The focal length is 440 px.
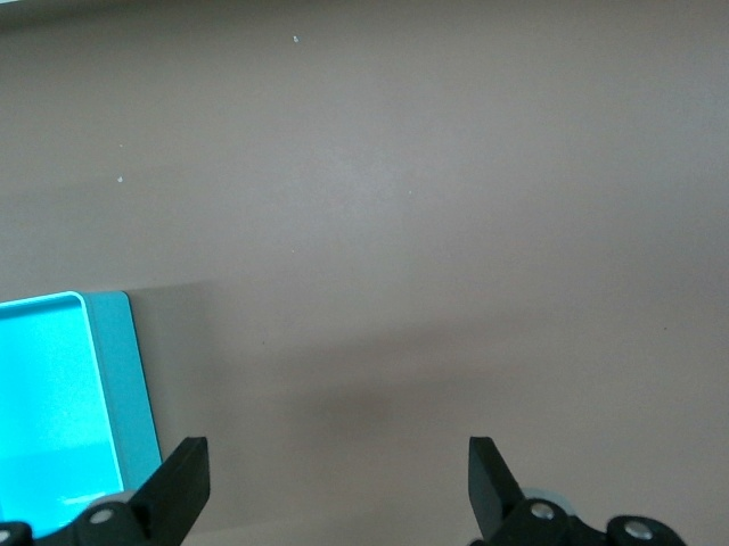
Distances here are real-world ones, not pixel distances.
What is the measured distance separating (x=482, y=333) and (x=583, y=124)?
0.292 metres

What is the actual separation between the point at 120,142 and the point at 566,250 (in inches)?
22.90

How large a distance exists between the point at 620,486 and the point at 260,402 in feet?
1.624

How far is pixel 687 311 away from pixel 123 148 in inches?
29.59

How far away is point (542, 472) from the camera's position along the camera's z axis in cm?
58.7

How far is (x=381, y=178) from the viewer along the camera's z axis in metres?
0.554

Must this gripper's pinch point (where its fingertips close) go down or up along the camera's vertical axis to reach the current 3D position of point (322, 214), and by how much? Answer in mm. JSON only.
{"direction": "up", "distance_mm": 143}

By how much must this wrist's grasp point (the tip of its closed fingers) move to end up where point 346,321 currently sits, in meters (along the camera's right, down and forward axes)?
(-0.017, -0.006, 0.406)

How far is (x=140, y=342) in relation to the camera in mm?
574

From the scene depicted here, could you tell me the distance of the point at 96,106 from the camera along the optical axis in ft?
1.797

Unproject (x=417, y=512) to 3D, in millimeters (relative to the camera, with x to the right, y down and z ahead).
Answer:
(67, 317, 592)

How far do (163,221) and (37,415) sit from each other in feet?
1.017

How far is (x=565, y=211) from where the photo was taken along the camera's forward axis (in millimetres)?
557

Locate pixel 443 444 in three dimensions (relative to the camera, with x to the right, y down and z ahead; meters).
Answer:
(0.100, 0.221, 0.584)

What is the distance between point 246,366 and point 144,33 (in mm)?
436

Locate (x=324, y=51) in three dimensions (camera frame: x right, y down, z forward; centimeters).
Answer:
(-5.4, -27.9, 54.1)

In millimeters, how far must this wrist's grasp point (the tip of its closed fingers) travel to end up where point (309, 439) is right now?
452

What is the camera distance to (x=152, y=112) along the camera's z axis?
54.8 cm

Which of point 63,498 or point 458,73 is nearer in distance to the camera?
point 458,73

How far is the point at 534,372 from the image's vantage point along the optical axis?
22.63 inches

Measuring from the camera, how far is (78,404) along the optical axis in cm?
57.6

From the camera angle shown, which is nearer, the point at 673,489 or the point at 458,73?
the point at 458,73

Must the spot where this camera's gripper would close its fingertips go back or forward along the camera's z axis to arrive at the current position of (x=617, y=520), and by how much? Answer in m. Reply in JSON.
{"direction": "back", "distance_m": 0.067}

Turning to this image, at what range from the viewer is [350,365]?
57.5 centimetres
